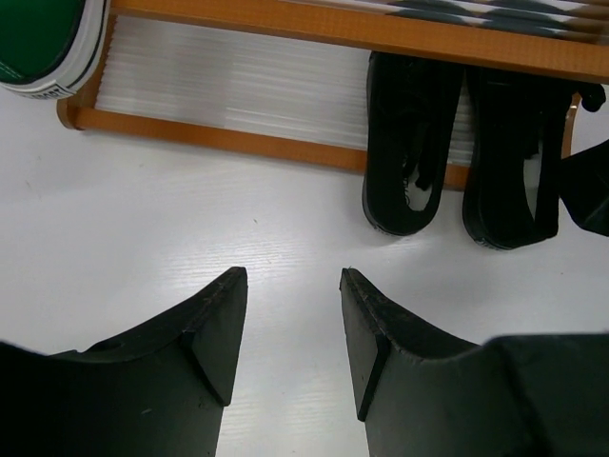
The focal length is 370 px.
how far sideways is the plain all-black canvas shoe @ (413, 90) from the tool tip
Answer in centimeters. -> right 9.2 cm
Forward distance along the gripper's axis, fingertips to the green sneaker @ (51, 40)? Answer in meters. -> 0.127 m
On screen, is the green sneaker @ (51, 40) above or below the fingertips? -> above
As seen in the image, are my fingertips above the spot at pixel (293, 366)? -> yes
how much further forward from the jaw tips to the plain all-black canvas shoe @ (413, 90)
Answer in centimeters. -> 19.4 cm
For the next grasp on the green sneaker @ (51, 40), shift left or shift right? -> left
